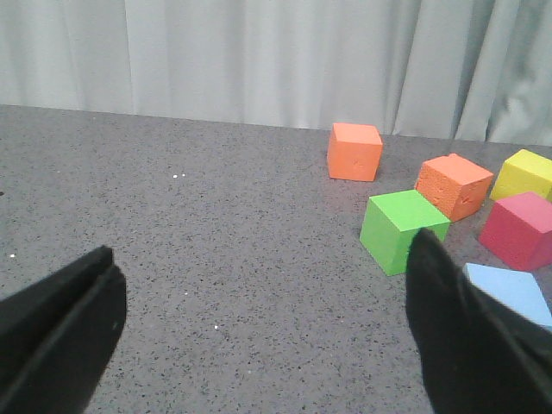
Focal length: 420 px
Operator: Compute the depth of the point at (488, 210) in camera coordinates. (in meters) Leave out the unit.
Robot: 0.560
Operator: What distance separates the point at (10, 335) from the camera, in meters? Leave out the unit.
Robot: 0.063
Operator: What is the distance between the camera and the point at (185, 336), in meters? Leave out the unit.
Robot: 0.364
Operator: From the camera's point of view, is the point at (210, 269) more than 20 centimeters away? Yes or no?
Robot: yes
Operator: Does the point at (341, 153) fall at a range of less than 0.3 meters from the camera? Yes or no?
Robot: no
